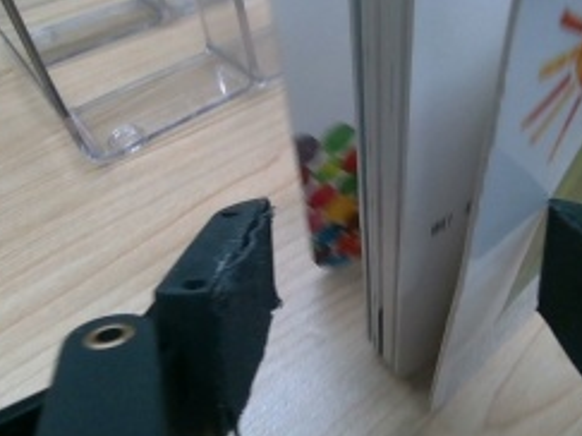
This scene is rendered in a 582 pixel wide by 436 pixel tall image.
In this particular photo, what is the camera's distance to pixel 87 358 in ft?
0.220

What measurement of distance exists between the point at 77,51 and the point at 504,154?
269mm

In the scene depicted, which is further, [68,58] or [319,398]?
[68,58]

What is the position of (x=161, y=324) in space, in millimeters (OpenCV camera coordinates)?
(-18, 15, 75)

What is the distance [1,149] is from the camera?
240 mm

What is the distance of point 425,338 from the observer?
0.137 metres

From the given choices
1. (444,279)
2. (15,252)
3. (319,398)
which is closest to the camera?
(444,279)

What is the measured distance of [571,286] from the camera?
82 mm

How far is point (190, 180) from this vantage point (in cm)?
21.2

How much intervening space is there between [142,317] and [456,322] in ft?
0.224

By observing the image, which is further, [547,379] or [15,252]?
[15,252]

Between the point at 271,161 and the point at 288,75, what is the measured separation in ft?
0.255

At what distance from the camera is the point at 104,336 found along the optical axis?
7.2cm

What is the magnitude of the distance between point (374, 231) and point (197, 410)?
5.4 centimetres

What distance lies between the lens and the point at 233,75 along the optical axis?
25.4 cm

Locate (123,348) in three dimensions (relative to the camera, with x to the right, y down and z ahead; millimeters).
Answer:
(-21, 16, 68)

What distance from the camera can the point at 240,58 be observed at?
0.785ft
